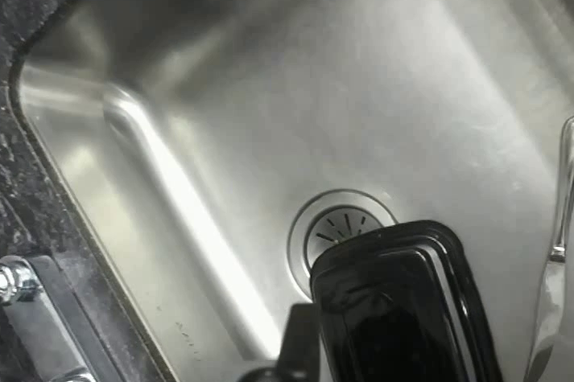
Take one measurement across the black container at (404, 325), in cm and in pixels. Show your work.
Actual size ≈ 14.4 cm
Opposite edges: (330, 365), (488, 325)
Apparent size = √((488 - 330)² + (365 - 325)²) = 163 px
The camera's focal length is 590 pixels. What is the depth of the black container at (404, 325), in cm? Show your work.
Distance from the camera = focal length × actual size / apparent size = 590 × 14.4 / 163 = 52.1 cm
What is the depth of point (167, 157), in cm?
59.2
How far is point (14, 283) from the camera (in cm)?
48.0
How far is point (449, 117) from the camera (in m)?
0.508
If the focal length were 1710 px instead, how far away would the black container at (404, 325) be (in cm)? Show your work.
Distance from the camera = focal length × actual size / apparent size = 1710 × 14.4 / 163 = 151.1 cm
